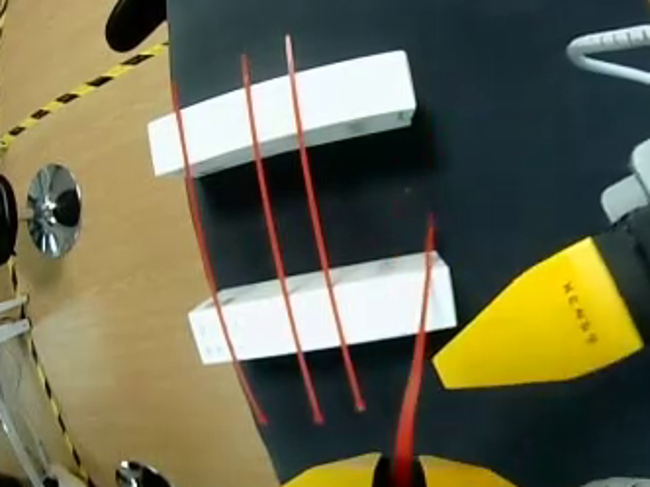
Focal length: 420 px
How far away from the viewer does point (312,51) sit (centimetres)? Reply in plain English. The camera sees point (312,51) at a depth of 49.0 cm.
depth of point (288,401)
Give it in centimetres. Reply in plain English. In camera coordinates, point (288,401) has a depth of 55.0 cm.
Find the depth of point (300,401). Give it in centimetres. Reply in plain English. Along the camera's viewing axis, point (300,401) is 54.7 cm out.
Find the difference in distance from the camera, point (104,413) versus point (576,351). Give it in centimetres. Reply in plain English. Depth-wise, point (104,413) exceeds point (576,351) by 149.1 cm.
